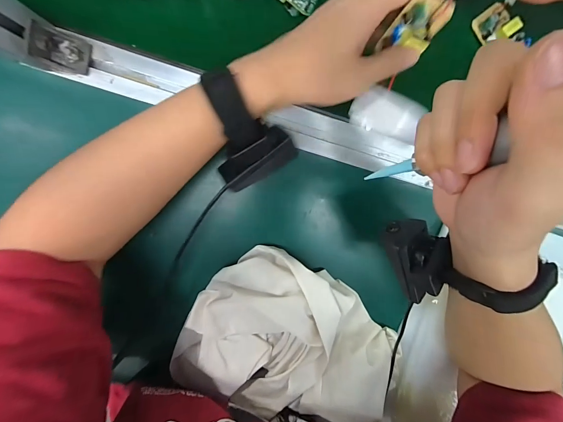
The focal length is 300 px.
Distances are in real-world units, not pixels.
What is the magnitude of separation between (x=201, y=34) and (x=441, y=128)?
27.4 cm

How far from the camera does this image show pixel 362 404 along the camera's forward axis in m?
0.300

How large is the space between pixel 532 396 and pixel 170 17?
0.489 metres

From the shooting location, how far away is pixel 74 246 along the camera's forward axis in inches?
9.10

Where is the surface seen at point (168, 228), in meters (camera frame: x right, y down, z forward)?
(-0.114, 0.018, 0.315)

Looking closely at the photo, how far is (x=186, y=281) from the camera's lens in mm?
333

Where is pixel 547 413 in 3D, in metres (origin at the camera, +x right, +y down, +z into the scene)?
(0.223, 0.169, 0.240)

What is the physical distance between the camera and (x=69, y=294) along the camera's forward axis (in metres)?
0.209

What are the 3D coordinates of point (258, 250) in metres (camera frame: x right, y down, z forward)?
(-0.023, 0.042, 0.319)

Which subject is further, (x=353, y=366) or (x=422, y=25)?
(x=353, y=366)

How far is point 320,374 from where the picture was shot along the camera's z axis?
31.1cm

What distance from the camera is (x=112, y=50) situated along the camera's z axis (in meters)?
0.288

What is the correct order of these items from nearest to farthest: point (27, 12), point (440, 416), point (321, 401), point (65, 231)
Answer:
1. point (65, 231)
2. point (27, 12)
3. point (321, 401)
4. point (440, 416)

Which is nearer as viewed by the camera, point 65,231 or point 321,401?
point 65,231

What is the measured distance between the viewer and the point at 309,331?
0.289 m

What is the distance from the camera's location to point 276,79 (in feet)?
0.712

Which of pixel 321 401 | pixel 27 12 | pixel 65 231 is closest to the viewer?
pixel 65 231

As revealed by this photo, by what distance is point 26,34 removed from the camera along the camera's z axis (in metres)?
0.256

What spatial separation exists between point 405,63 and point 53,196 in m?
0.288

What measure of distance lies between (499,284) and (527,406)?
0.545ft

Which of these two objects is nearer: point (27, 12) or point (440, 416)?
point (27, 12)

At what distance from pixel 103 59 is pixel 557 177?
1.135 feet

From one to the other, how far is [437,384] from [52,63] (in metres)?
0.506
